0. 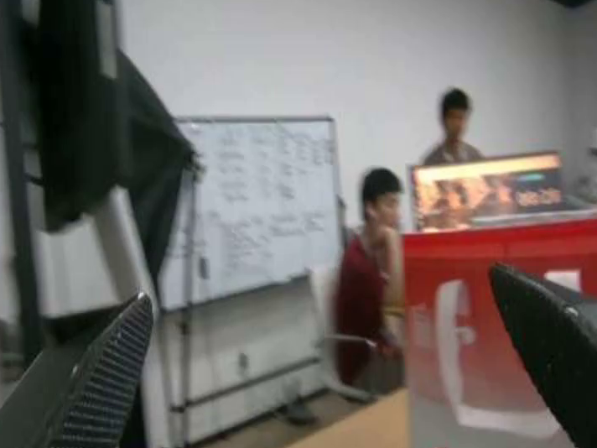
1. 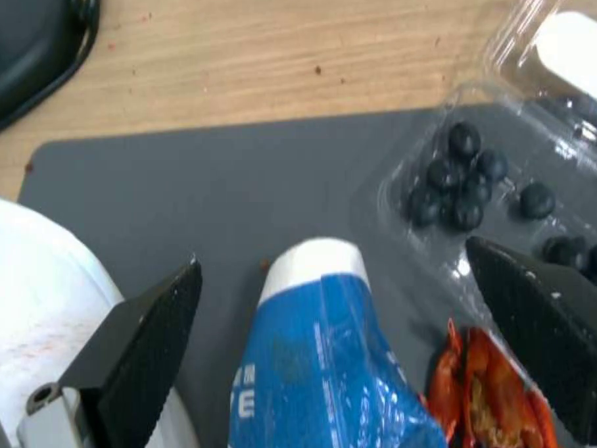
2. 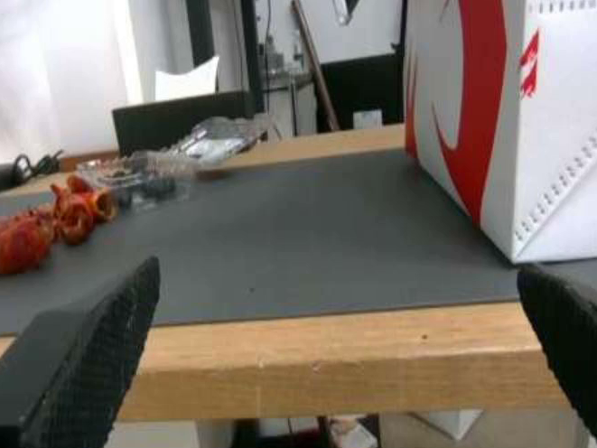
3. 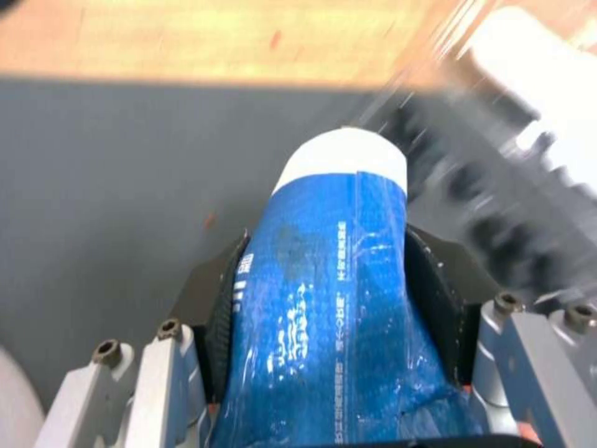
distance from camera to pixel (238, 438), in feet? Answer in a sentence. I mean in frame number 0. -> The scene depth at pixel (238, 438) is 8.7 feet.
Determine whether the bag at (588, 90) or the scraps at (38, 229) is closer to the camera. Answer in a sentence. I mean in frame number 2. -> Of the bag at (588, 90) and the scraps at (38, 229), nearest the camera position is the bag.
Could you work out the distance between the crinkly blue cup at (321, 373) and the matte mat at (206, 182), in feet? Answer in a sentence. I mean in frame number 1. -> The actual distance between the crinkly blue cup at (321, 373) and the matte mat at (206, 182) is close to 0.5 feet.
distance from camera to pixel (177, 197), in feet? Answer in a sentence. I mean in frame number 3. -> Pixel (177, 197) is at a depth of 0.7 feet.
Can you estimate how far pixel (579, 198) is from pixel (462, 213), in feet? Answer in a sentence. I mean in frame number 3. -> As the crow flies, pixel (462, 213) to pixel (579, 198) is 0.3 feet.
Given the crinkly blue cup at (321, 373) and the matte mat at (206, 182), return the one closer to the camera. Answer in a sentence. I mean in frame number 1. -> In the depth comparison of the crinkly blue cup at (321, 373) and the matte mat at (206, 182), the closer one is the crinkly blue cup.
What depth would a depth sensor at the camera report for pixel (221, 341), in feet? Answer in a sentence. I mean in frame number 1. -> The distance from the camera to pixel (221, 341) is 0.7 feet.
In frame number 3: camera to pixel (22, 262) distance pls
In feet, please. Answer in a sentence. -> Pixel (22, 262) lies at roughly 0.6 feet from the camera.
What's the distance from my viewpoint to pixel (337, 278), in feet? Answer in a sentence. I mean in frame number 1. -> Along the camera's viewing axis, pixel (337, 278) is 0.5 feet out.
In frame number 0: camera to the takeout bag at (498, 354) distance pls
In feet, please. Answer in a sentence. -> Along the camera's viewing axis, the takeout bag at (498, 354) is 1.3 feet out.
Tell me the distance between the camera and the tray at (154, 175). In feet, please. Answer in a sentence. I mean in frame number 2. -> The tray at (154, 175) appears at a camera distance of 1.6 feet.
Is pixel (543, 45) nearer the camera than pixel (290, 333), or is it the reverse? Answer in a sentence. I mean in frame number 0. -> Looking at pixel (543, 45) and pixel (290, 333), the camera sits closer to pixel (290, 333).
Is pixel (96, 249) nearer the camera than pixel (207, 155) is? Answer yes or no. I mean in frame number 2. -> yes
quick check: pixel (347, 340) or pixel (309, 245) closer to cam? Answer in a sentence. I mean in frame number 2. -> In the comparison between pixel (347, 340) and pixel (309, 245), the closer to the camera is pixel (347, 340).
